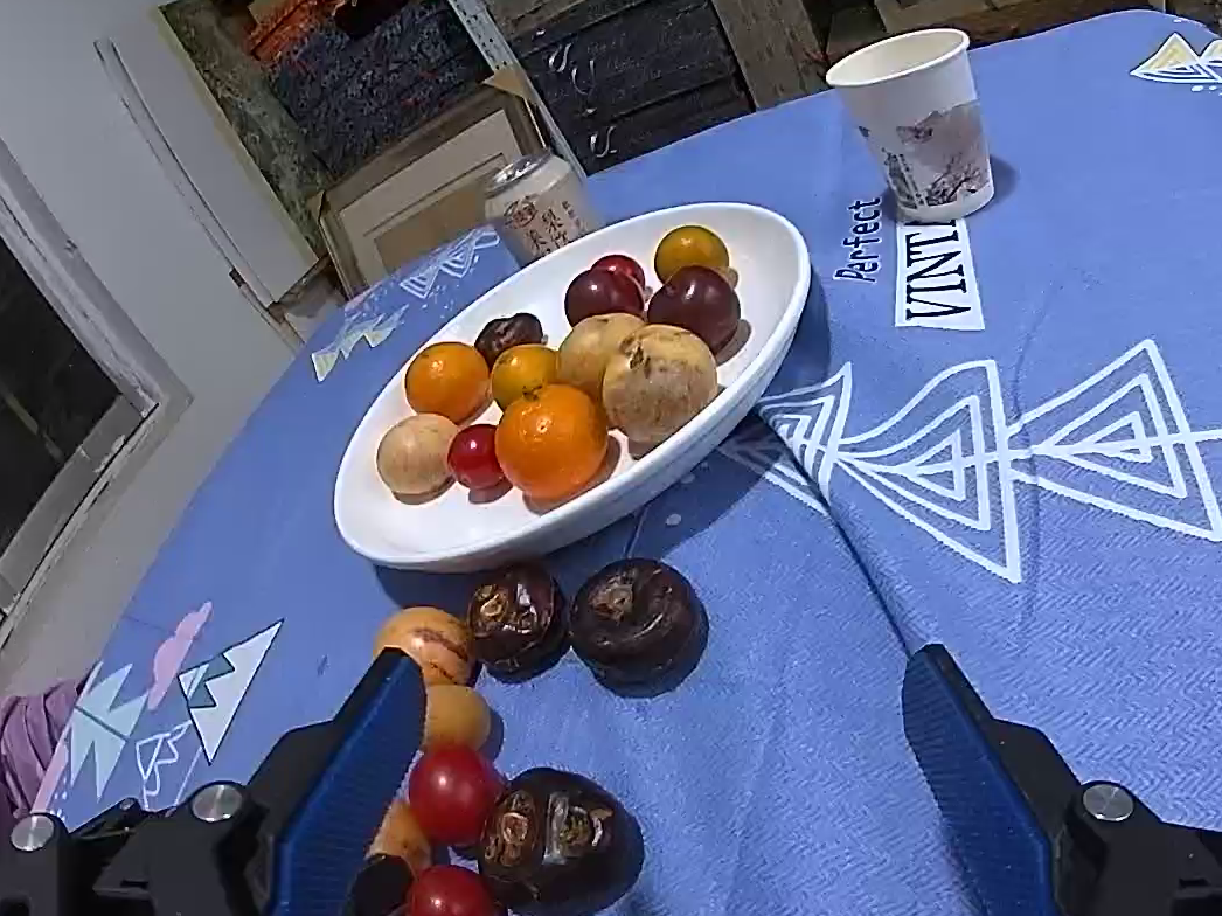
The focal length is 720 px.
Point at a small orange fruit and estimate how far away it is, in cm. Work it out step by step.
Position in the image: (555, 435)
Endpoints: (501, 467), (606, 418)
Size in pixels = √((606 - 501)² + (467 - 418)²) = 116 px
Physical size ≈ 4.6 cm
Distance from the camera = focal length × physical size / size in pixels = 720 × 4.6 / 116 = 28.6 cm
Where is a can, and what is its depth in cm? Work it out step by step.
Position in the image: (535, 203)
Endpoints: (493, 226), (583, 180)
Size in pixels = √((583 - 493)² + (226 - 180)²) = 101 px
Physical size ≈ 6.4 cm
Distance from the camera = focal length × physical size / size in pixels = 720 × 6.4 / 101 = 45.6 cm
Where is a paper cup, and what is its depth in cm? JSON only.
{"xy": [911, 103], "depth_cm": 28.3}
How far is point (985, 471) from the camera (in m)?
0.211
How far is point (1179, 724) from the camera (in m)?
0.127
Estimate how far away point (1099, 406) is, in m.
0.204
